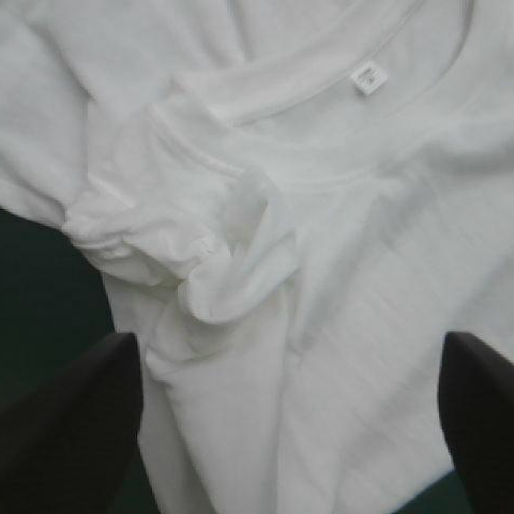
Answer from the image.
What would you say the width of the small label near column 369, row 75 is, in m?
0.015 meters
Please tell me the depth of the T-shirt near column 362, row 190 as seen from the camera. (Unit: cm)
26.8 centimeters
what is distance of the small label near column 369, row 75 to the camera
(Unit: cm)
26.9 centimeters
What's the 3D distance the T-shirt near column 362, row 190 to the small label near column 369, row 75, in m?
0.058 meters
